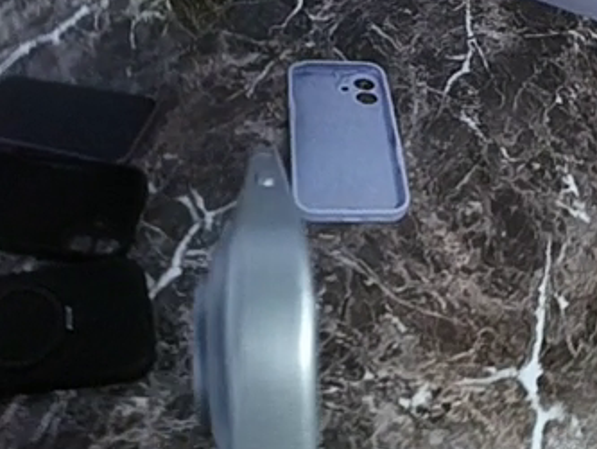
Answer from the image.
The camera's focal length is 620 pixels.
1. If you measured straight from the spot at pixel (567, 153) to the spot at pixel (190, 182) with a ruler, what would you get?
28.1 centimetres
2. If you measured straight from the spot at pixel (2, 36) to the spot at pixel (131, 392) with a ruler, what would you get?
36.5 centimetres
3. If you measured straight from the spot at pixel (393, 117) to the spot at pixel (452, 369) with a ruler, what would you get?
18.8 centimetres
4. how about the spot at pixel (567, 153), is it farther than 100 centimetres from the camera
no
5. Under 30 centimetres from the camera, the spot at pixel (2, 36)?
no
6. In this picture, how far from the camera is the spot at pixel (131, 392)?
31.2 centimetres
